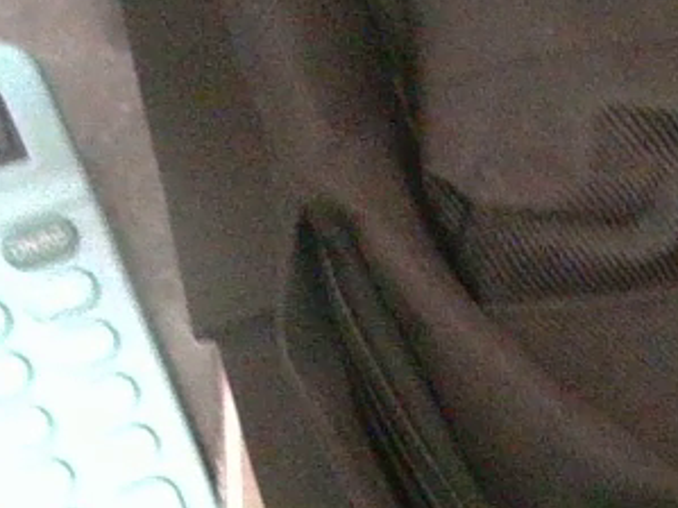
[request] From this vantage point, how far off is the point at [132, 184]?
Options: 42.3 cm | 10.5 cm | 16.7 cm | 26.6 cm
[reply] 26.6 cm
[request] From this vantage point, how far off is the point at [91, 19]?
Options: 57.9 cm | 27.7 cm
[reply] 27.7 cm
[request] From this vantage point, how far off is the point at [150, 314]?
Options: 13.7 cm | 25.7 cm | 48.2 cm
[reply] 25.7 cm
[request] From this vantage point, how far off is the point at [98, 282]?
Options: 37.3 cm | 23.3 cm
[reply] 23.3 cm
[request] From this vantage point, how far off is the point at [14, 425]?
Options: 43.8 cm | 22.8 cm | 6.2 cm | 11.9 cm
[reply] 22.8 cm
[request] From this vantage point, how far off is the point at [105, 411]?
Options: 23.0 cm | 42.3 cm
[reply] 23.0 cm
